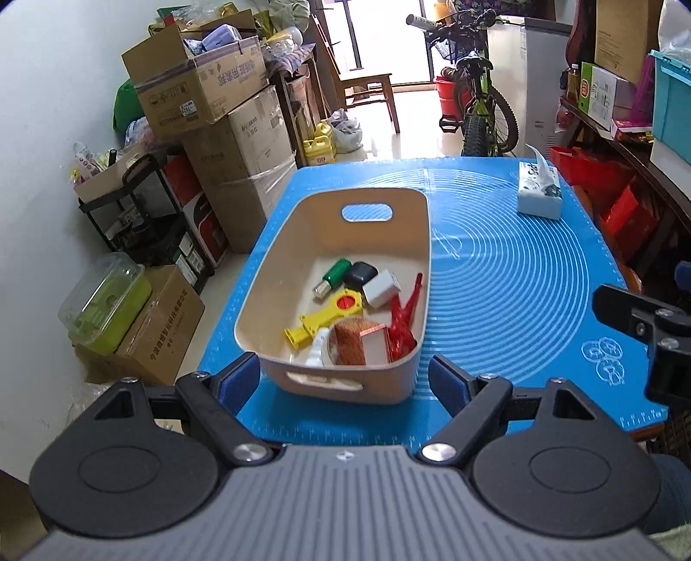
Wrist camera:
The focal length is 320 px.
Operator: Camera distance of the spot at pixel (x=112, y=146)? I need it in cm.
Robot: 108.4 centimeters
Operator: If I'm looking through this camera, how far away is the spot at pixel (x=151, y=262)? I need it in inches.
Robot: 42.9 inches
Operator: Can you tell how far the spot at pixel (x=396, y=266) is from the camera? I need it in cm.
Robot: 52.0 centimeters
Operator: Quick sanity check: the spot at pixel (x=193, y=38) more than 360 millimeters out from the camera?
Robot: yes
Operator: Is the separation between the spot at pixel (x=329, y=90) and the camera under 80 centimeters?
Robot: no
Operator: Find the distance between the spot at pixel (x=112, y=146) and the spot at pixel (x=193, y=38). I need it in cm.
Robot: 62.7 centimeters
